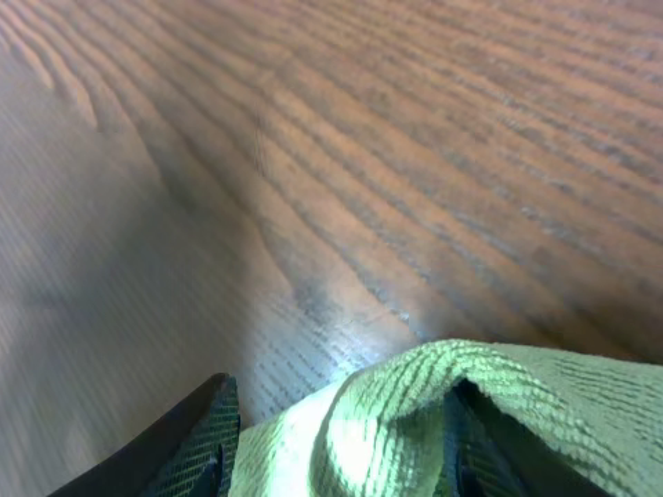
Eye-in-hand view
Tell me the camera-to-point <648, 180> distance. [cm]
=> About 11.7 centimeters
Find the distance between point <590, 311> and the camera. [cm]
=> About 11.6 centimeters
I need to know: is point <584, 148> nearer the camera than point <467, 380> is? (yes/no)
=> No
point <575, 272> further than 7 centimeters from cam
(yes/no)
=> Yes
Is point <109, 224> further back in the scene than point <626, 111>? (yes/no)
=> Yes
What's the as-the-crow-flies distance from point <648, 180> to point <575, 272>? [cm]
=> About 3.1 centimeters
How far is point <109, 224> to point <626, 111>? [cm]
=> About 21.3 centimeters
